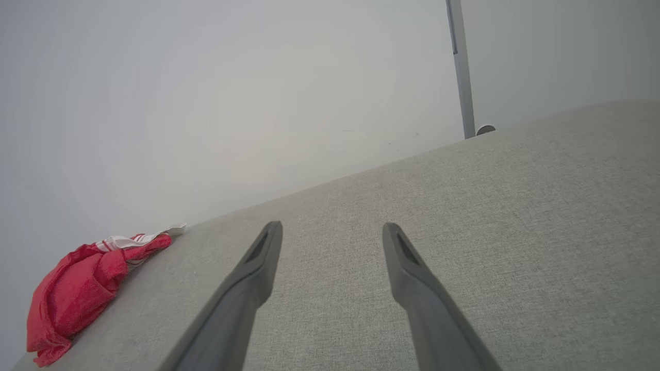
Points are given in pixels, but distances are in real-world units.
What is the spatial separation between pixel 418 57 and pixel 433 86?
0.067 metres

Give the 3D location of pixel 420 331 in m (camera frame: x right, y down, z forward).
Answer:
(0.025, 0.035, 0.069)

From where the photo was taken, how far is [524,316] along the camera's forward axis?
16.2 cm

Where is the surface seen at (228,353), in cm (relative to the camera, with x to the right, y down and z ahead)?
(-2.5, 3.7, 6.2)

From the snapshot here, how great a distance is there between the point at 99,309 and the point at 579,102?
1.026 meters

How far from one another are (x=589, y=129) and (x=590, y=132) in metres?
0.012

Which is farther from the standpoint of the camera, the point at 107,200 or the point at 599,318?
the point at 107,200

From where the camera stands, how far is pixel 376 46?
499 millimetres

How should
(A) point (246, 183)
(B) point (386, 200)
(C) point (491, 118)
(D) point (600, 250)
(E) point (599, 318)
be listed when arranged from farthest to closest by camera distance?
(A) point (246, 183)
(C) point (491, 118)
(B) point (386, 200)
(D) point (600, 250)
(E) point (599, 318)

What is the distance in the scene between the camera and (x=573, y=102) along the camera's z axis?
558 mm

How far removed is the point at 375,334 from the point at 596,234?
183 mm

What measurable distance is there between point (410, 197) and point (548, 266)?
14.9 centimetres

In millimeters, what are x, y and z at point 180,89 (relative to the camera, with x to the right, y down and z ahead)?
(-351, -272, 584)

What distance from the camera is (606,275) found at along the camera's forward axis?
0.522ft

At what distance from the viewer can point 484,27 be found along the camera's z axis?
49.9 cm

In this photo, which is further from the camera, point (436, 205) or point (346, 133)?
point (346, 133)

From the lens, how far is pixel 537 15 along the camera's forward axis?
0.477 meters

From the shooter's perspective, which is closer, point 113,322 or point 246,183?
point 113,322

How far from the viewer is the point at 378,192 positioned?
0.346 meters

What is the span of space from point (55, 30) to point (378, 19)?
718mm

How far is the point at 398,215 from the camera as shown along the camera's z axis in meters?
0.285

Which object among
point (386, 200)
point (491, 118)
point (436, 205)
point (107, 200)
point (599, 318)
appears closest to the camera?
point (599, 318)

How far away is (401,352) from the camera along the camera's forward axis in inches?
6.89
